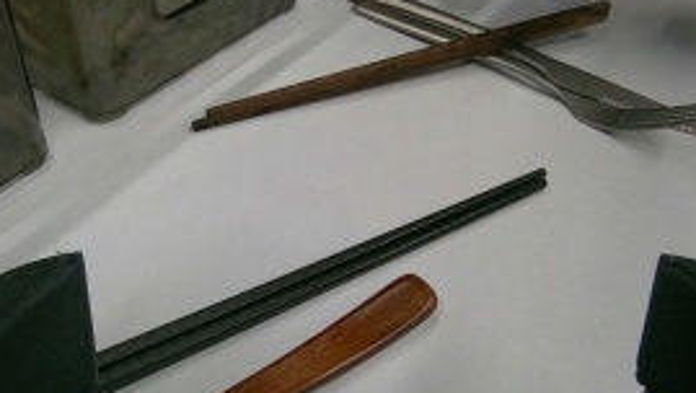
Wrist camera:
Which has the lower depth value, the wooden spoon at column 285, row 363 or pixel column 280, row 146?
The wooden spoon at column 285, row 363.
How far away does pixel column 329, row 329 sit from the point where this was shot?
About 168 mm.
How far is it from pixel column 329, row 329 over to the wooden spoon at column 285, row 363?
About 18 mm.
I'm trying to tell which is farther from the camera, pixel column 578, row 223 or pixel column 337, row 84.
Pixel column 337, row 84.
does pixel column 366, row 391 sit closer to the lens than pixel column 40, row 347 does
(Y/N)
N.
What depth does the camera see pixel column 190, row 133 at?
About 232 mm.
